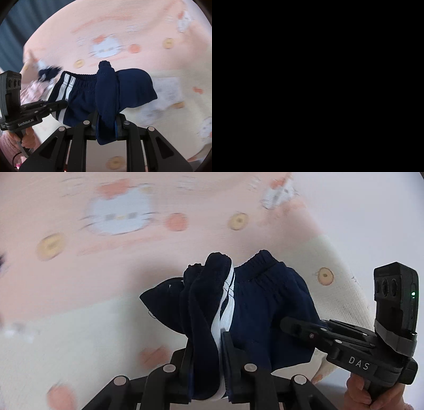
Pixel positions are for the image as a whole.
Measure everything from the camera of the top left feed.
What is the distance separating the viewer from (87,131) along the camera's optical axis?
0.07m

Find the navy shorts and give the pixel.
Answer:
(132, 88)

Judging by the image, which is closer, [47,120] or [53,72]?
[47,120]

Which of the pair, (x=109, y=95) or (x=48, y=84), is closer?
(x=109, y=95)

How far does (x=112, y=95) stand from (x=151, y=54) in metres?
0.43

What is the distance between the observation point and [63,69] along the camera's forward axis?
555 millimetres

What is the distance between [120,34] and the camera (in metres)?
0.37

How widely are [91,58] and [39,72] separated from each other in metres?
0.51

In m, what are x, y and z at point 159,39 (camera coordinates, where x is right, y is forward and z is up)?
(0.305, 0.329, 0.264)

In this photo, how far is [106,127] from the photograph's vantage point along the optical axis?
0.09 metres

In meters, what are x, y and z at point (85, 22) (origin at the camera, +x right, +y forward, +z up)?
(-0.108, 0.329, 0.346)

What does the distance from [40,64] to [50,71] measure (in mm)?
140

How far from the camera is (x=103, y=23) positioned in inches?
13.12

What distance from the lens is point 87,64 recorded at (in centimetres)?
48.2

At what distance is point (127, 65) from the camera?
399mm

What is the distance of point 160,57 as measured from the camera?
1.169 feet

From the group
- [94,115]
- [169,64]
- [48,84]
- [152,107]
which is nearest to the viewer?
[94,115]

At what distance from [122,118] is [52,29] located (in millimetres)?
583
